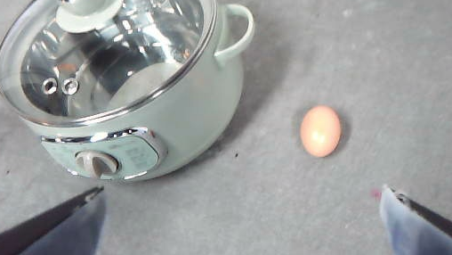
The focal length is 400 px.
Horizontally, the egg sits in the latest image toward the right.
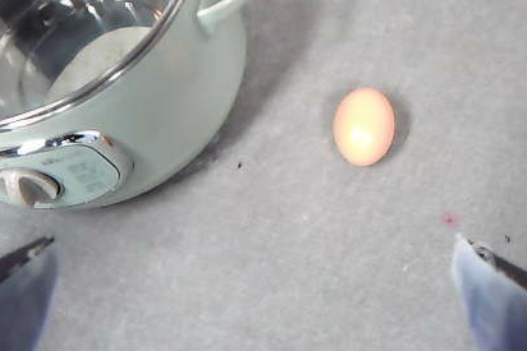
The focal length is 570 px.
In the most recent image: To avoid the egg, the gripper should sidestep left.
